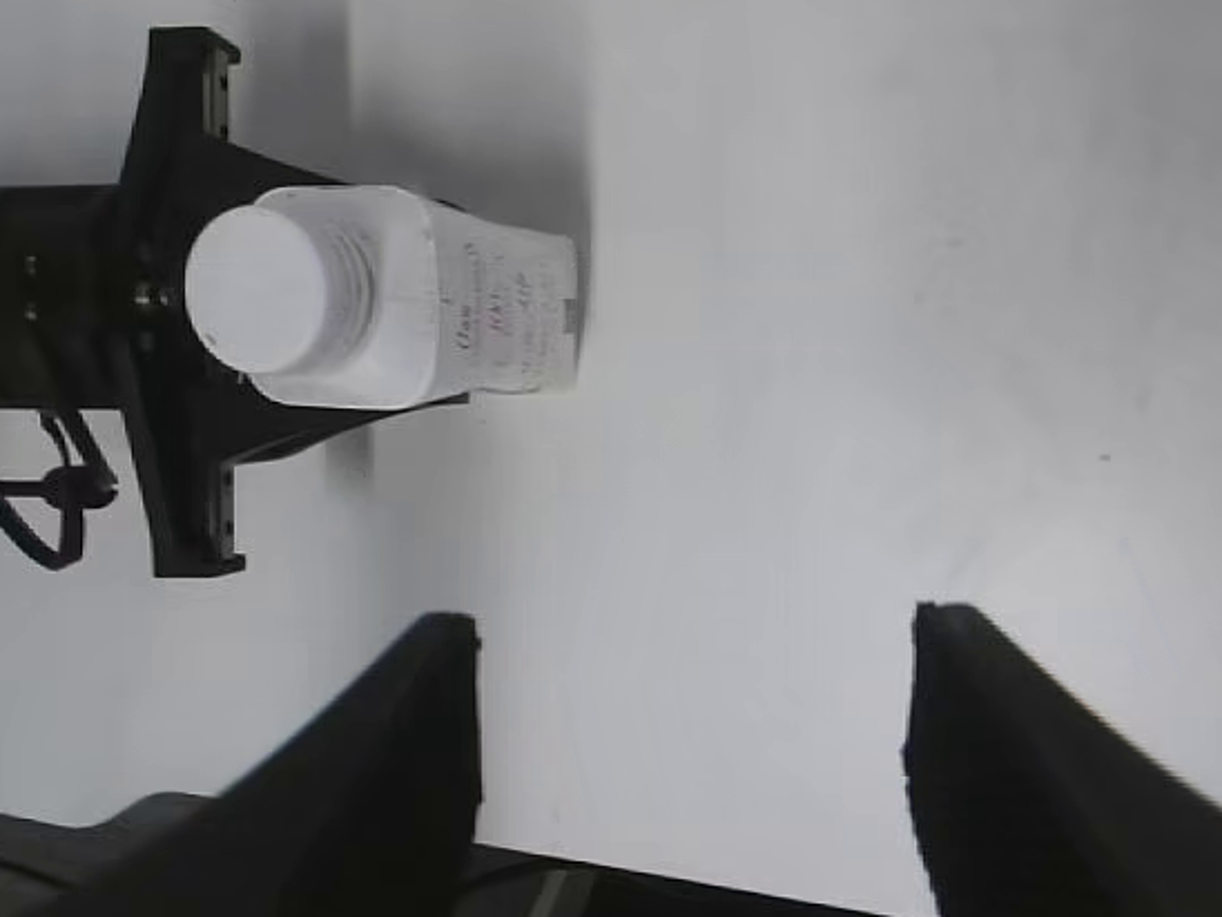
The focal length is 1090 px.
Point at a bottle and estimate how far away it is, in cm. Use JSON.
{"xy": [422, 302], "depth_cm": 29.0}
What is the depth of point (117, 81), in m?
0.430
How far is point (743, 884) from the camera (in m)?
0.366
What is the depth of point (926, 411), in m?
0.330
